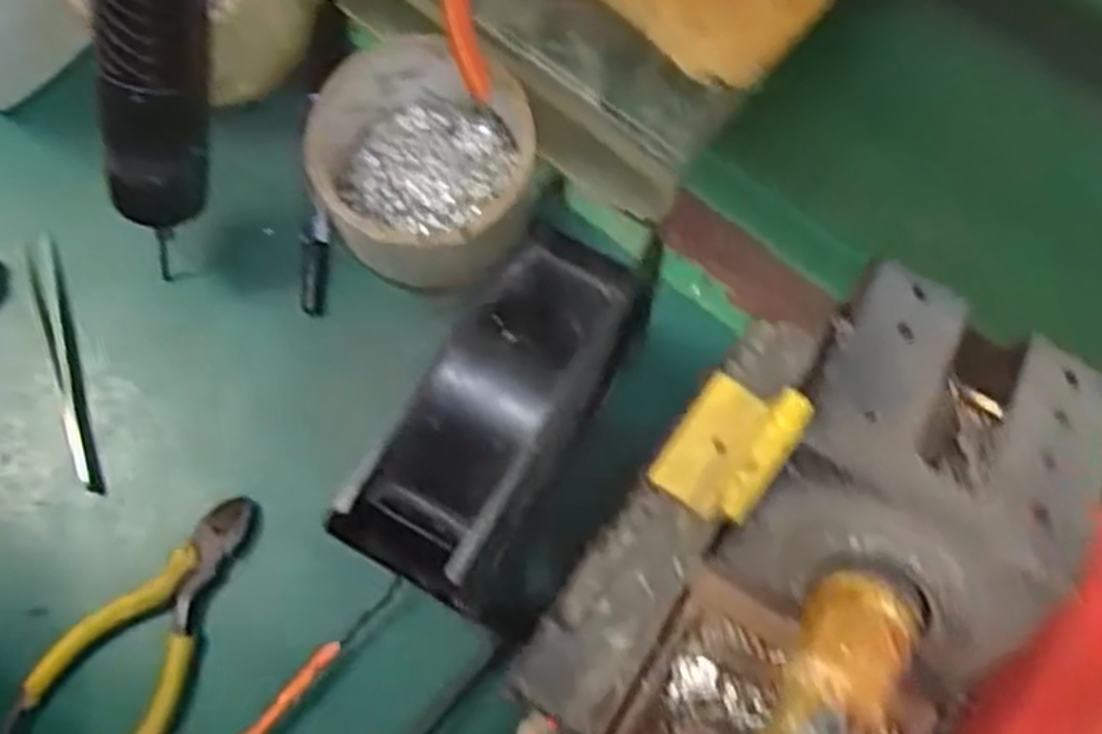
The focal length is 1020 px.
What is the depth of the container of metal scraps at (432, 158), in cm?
39.2
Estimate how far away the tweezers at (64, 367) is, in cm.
39.7
